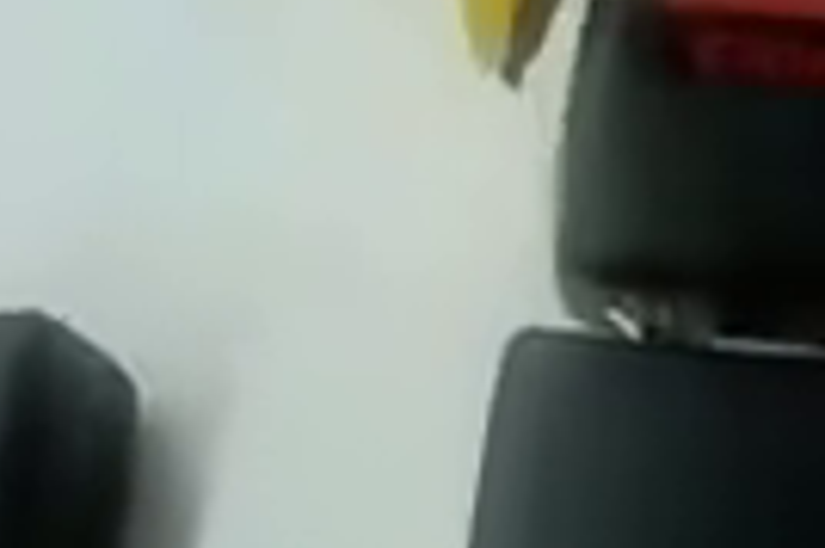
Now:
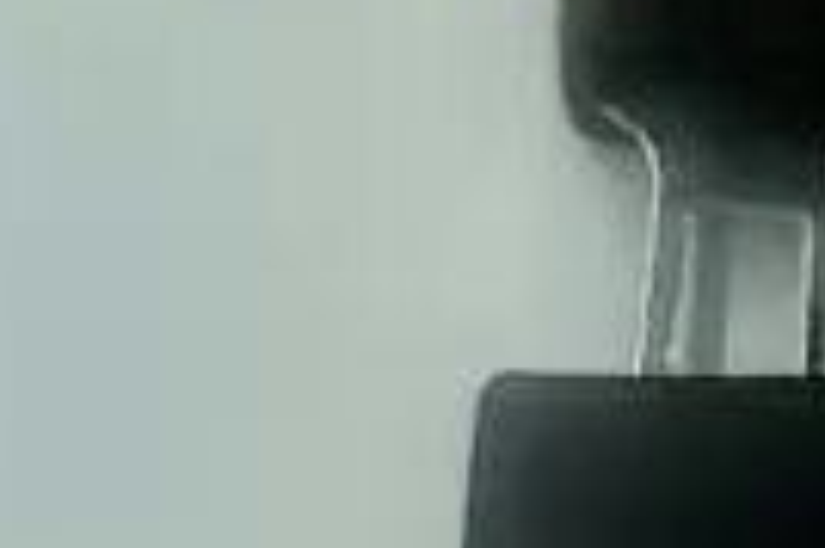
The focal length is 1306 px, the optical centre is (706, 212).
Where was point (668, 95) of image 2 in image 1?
moved
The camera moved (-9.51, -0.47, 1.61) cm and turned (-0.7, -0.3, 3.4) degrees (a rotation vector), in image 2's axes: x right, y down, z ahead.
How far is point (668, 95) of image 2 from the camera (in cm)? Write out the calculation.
Match in image 1: it moved, so can't triangulate
Depth by eye ~ 15.5 cm
